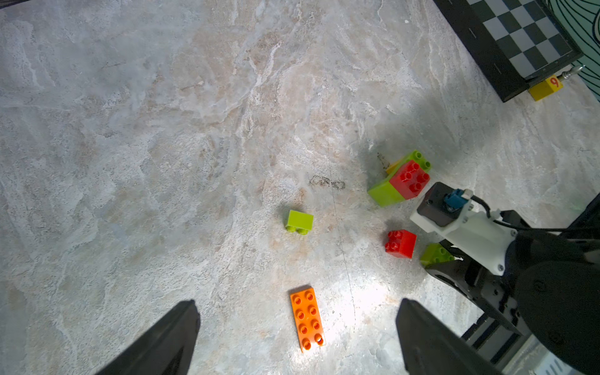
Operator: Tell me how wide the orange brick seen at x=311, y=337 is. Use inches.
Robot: Around 1.2 in across.
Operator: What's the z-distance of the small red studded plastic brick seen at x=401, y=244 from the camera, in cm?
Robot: Estimated at 28.2 cm.
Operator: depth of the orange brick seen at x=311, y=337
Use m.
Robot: It's roughly 0.261 m from the lens.
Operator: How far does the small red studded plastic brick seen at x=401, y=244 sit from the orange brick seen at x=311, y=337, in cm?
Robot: About 16.1 cm.
